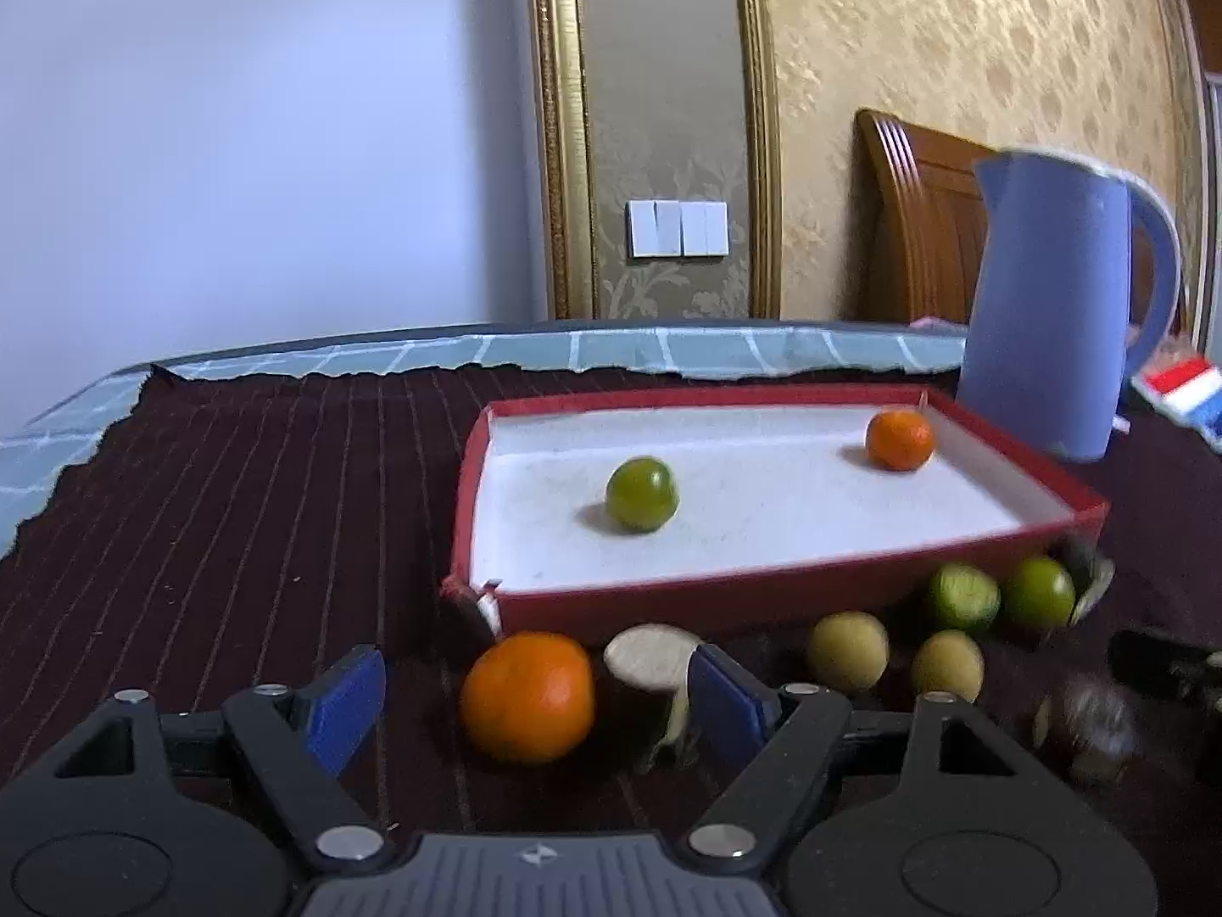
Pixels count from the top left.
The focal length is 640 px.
teleop here, will the green fruit fit between the pads at 0.7 in open?
nope
Give me the depth of the blue kettle. Answer in a sentence.
It's roughly 12.8 in from the lens.
Is the red tray or is the orange the farther one from the camera? Answer in a sentence.
The orange is further away.
